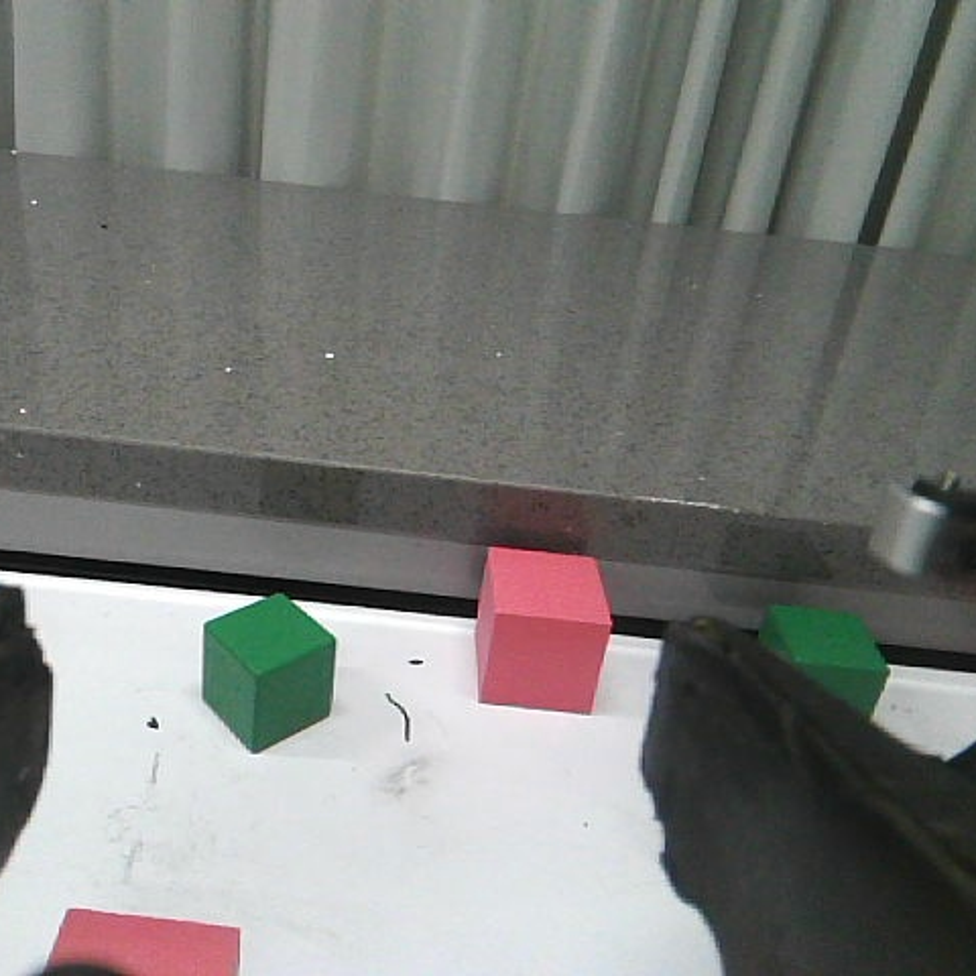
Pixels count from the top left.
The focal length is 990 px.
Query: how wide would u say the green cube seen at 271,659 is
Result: 7.5 cm.
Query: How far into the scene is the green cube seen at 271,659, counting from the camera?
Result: 47.3 cm.
